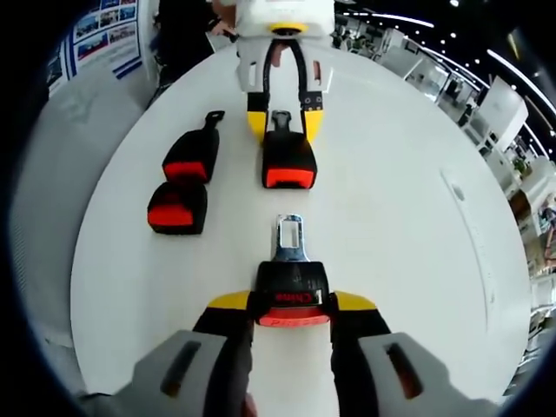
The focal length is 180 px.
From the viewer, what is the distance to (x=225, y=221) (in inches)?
6.14

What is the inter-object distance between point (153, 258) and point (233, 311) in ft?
0.339

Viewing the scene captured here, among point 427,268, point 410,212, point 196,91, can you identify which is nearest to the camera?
point 427,268

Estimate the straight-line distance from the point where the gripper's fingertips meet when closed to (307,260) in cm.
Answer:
3.3

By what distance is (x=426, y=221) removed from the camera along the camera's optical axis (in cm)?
18.3

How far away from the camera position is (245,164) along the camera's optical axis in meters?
0.193

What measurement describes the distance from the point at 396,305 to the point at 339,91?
43.0cm

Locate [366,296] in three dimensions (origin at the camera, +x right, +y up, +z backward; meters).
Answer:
(0.069, -0.070, -0.134)

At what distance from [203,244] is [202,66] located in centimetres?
62.5

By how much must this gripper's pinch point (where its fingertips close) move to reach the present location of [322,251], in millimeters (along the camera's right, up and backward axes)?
(28, 29, -26)

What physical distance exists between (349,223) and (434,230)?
0.130 meters

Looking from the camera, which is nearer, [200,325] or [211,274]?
[200,325]

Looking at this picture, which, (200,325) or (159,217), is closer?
(200,325)

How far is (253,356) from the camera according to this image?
0.337 feet

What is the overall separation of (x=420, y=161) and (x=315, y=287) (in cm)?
29.4

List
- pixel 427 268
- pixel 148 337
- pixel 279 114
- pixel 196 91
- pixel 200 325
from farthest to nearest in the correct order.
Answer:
pixel 196 91, pixel 279 114, pixel 427 268, pixel 148 337, pixel 200 325

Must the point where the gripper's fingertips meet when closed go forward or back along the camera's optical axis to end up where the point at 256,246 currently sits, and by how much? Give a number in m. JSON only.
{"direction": "forward", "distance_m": 0.023}

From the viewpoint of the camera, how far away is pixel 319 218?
168 millimetres

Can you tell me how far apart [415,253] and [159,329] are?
0.833 ft

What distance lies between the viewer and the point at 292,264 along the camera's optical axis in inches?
4.99

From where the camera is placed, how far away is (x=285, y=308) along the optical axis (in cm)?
10.5

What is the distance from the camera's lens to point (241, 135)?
22.0cm

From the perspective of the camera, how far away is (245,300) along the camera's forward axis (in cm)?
9.2

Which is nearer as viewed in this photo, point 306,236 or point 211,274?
point 211,274

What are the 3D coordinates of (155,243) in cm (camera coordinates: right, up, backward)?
(-11.7, -2.8, -13.7)

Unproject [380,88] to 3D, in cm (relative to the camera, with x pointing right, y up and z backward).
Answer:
(32.8, 42.6, -45.5)

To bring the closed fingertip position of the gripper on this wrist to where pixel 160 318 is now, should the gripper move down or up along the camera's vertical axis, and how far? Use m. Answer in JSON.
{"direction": "down", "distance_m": 0.023}
